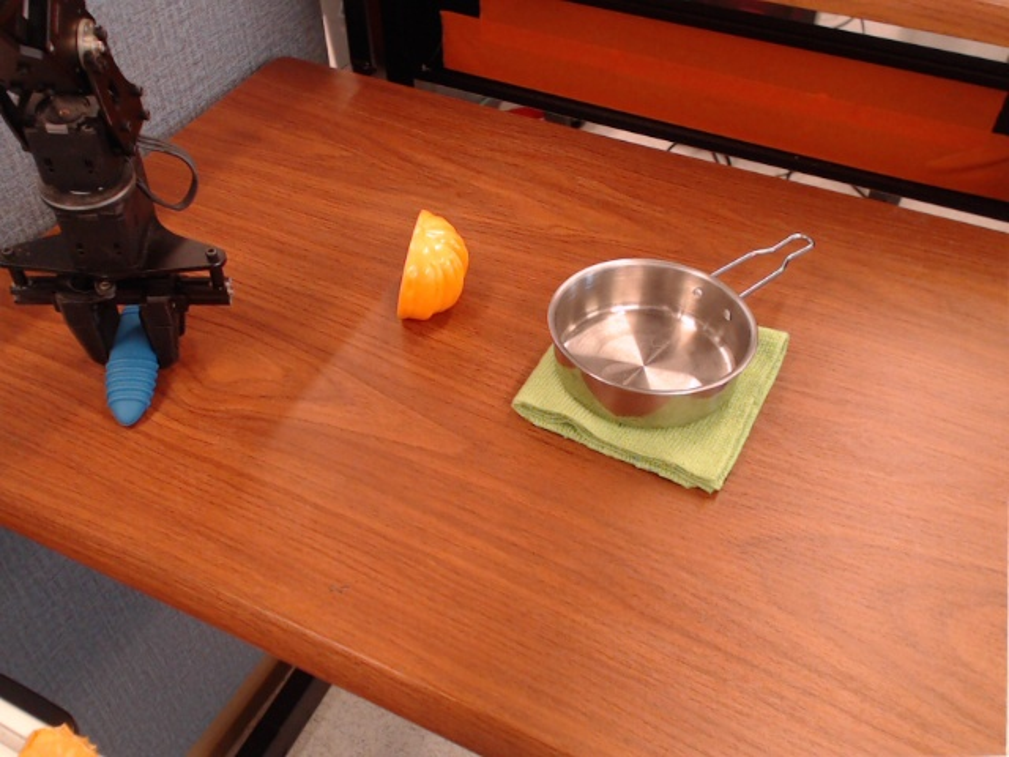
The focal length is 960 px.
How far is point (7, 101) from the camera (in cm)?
37.9
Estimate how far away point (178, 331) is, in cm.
47.2
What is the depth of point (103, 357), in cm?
48.2
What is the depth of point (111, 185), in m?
0.406
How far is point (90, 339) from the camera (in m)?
0.471
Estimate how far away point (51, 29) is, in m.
0.331
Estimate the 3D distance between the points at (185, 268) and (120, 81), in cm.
9.0
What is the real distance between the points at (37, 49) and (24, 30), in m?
0.010
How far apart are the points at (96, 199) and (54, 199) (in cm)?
1.7
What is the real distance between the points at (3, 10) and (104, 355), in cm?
22.3
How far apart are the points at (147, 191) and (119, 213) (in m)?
0.045
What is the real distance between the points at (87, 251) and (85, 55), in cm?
10.0
